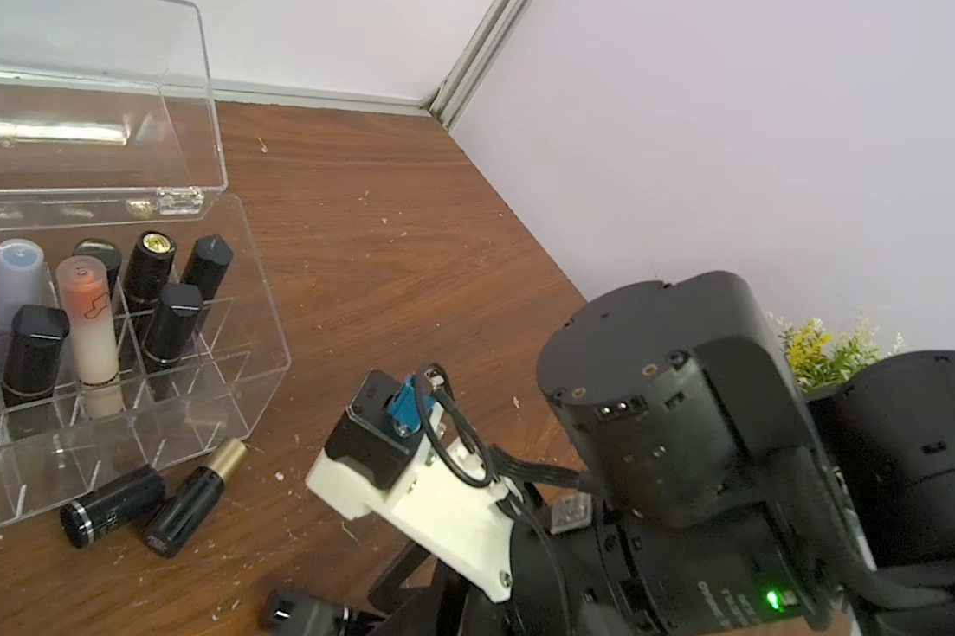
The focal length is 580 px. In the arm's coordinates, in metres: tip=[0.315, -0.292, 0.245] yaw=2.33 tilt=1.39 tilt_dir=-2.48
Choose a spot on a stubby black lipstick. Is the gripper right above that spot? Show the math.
Stubby black lipstick: pixel (113, 504)
Spot straight below the gripper: below the image
Offset right in the image ≈ -0.062 m
Offset up in the image ≈ 0.112 m
Image right, in the arm's axes = (cos(yaw), sin(yaw)) = (cos(2.33), sin(2.33)) = (-0.688, 0.725)
Image up, in the arm's axes = (-sin(yaw), cos(yaw)) = (-0.725, -0.688)
Move = offset right × image right + offset up × image up = -0.062 × (-0.688, 0.725) + 0.112 × (-0.725, -0.688) = (-0.039, -0.122) m
Goal = tip + move = (0.315, -0.292) + (-0.039, -0.122) = (0.276, -0.414) m
Distance to move = √((-0.039)² + (-0.122)²) = 0.128 m
Lined up (within 0.02 m)? 0.128 ≥ 0.02, so no
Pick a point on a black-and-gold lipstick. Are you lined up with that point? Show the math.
Black-and-gold lipstick: pixel (191, 497)
Spot straight below the gripper: below the image
Offset right in the image ≈ -0.030 m
Offset up in the image ≈ 0.124 m
Image right, in the arm's axes = (cos(yaw), sin(yaw)) = (cos(2.33), sin(2.33)) = (-0.688, 0.725)
Image up, in the arm's axes = (-sin(yaw), cos(yaw)) = (-0.725, -0.688)
Move = offset right × image right + offset up × image up = -0.030 × (-0.688, 0.725) + 0.124 × (-0.725, -0.688) = (-0.069, -0.107) m
Goal = tip + move = (0.315, -0.292) + (-0.069, -0.107) = (0.246, -0.399) m
Distance to move = √((-0.069)² + (-0.107)²) = 0.127 m
Lined up (within 0.02 m)? 0.127 ≥ 0.02, so no
